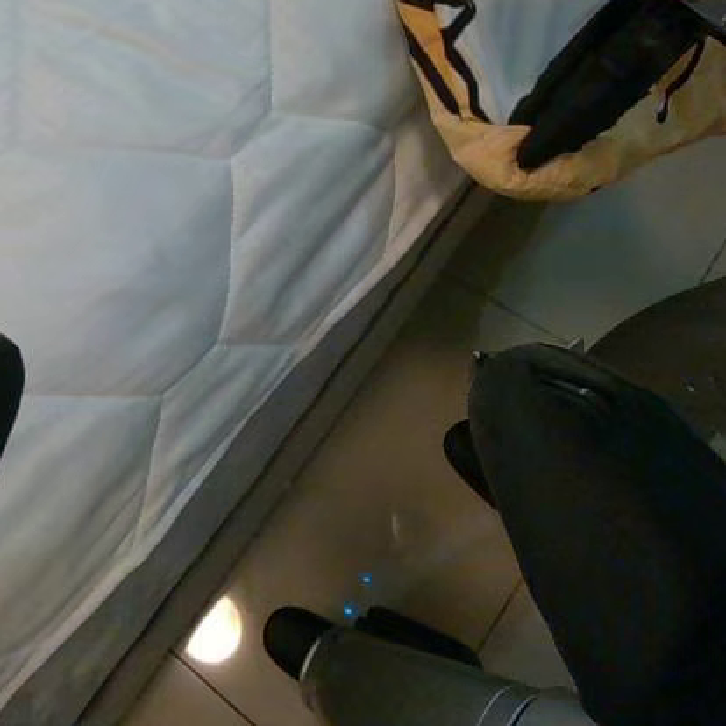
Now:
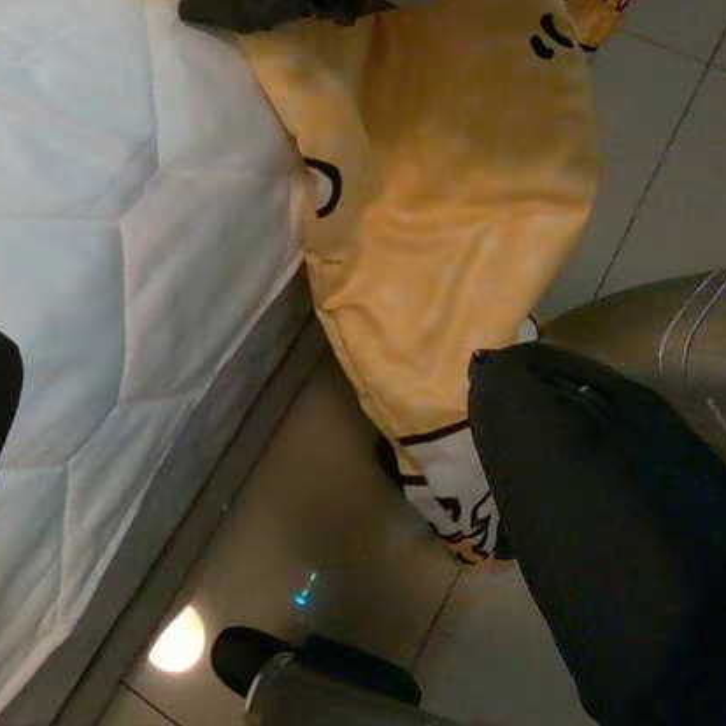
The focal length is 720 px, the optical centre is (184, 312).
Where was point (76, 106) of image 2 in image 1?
[194, 43]
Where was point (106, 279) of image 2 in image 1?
[213, 216]
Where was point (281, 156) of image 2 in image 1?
[389, 108]
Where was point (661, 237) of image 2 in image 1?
out of view
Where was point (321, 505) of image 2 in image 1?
[388, 490]
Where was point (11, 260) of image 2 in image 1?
[123, 190]
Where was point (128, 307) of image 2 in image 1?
[233, 247]
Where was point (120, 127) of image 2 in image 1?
[236, 65]
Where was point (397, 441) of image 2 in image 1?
hidden
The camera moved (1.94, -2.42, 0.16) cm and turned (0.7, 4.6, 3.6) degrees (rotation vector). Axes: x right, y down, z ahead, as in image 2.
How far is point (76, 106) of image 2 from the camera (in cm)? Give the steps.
Same point in image 1: (194, 43)
Lens distortion: small
With the camera's turn undone = (194, 43) rotated by (-0.7, -4.6, -3.6) degrees = (120, 54)
Disparity in y = 54 - 106 = -52 px
Pixels from centre = 54 - 312 = -258 px
Depth = (focal length × move down - pixels from centre × move ahead) / disparity = (720 × (-2.42) - (-258) × 0.16) / (-52) = (-1742.4 - (-41.28)) / (-52) = -1701.12 / (-52) = 32.7 cm
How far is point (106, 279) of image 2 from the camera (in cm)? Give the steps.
Same point in image 1: (213, 216)
Lens distortion: small
With the camera's turn undone = (213, 216) rotated by (-0.7, -4.6, -3.6) degrees = (149, 225)
Disparity in y = 225 - 279 = -54 px
Pixels from centre = 225 - 312 = -87 px
Depth = (focal length × move down - pixels from centre × move ahead) / disparity = (720 × (-2.42) - (-87) × 0.16) / (-54) = (-1742.4 - (-13.92)) / (-54) = -1728.48 / (-54) = 32.0 cm
